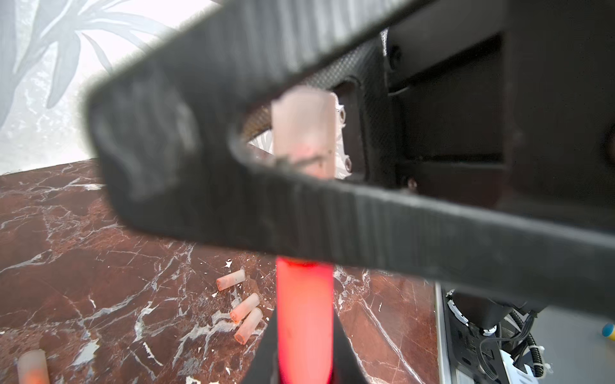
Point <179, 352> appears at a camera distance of 22.4 cm.
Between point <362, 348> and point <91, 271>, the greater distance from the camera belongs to point <91, 271>.
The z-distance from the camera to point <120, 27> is 45.2 cm.
